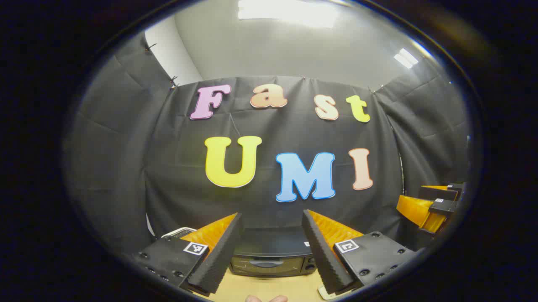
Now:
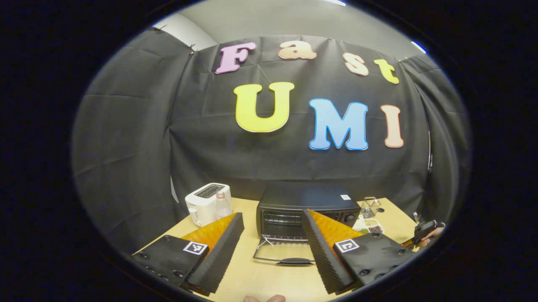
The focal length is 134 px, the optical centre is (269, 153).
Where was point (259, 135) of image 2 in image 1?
[229, 188]
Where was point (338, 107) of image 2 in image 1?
[305, 159]
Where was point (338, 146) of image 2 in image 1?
[304, 197]
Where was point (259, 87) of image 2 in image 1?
[228, 141]
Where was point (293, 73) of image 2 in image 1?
[262, 124]
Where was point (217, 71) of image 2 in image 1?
[191, 116]
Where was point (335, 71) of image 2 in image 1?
[304, 119]
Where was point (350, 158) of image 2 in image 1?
[317, 204]
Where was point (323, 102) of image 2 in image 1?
[290, 156]
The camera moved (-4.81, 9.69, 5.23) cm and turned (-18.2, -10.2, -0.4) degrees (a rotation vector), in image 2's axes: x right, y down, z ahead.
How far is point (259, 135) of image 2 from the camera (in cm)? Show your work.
Match in image 1: (229, 188)
Lens distortion: too large to triangulate
Depth: about 72.2 cm
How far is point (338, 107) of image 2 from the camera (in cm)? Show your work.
Match in image 1: (305, 159)
Lens distortion: too large to triangulate
Depth: about 62.9 cm
